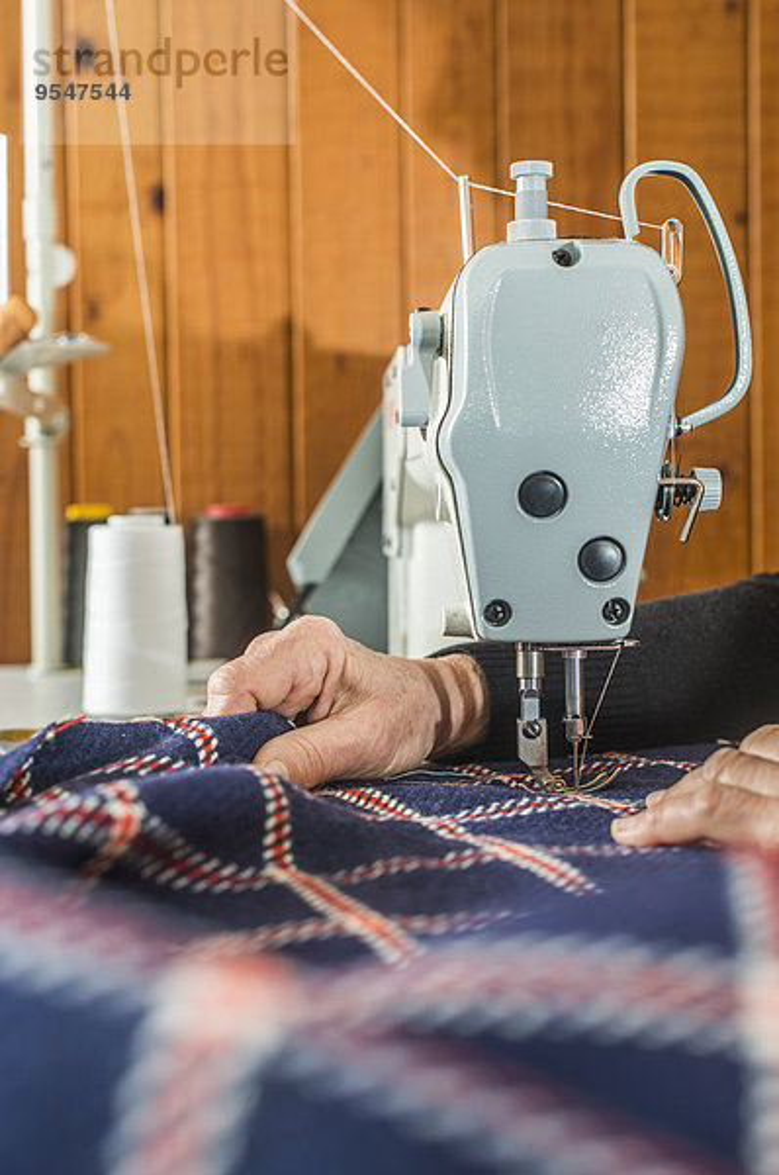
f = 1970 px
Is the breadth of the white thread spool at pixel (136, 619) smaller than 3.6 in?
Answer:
yep
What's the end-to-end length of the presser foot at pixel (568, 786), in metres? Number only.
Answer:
0.036
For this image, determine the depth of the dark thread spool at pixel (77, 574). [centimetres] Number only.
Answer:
136.8
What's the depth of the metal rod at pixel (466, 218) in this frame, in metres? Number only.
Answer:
0.805
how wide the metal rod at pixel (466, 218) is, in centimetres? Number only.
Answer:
0.5
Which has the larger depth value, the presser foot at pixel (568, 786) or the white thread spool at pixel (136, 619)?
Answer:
white thread spool
